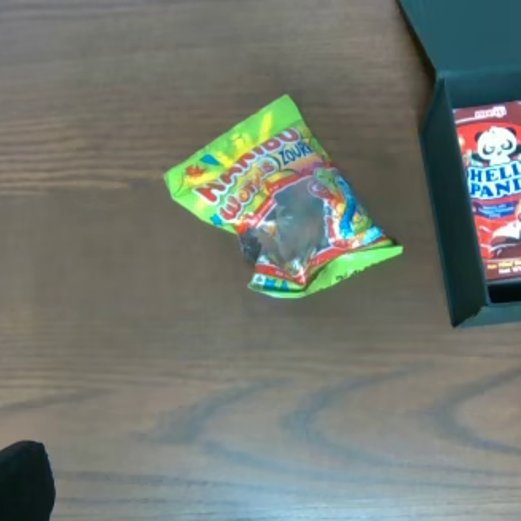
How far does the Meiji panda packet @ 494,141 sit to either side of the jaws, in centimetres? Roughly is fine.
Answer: right by 16
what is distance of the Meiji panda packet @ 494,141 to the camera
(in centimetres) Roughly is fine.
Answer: 40
